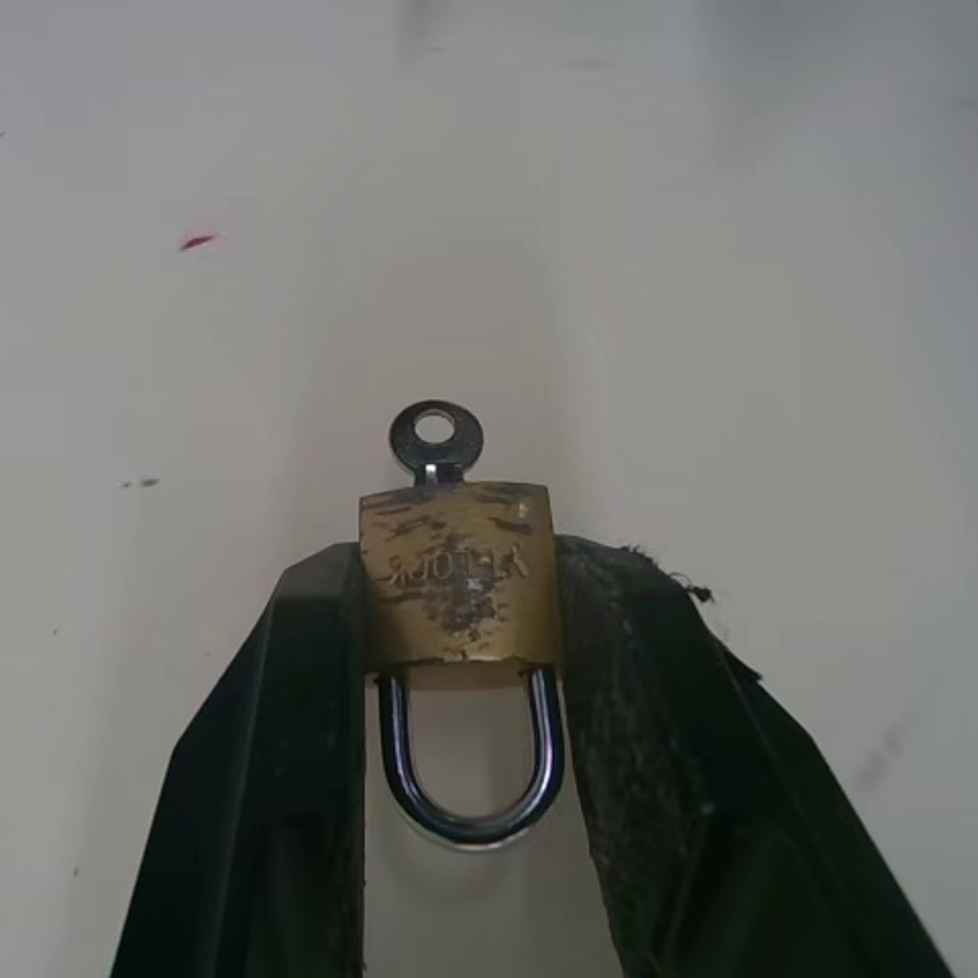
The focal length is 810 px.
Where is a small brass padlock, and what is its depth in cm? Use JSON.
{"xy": [459, 555], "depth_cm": 9.3}
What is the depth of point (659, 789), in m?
0.064
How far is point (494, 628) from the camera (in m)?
0.088
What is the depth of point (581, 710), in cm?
8.4
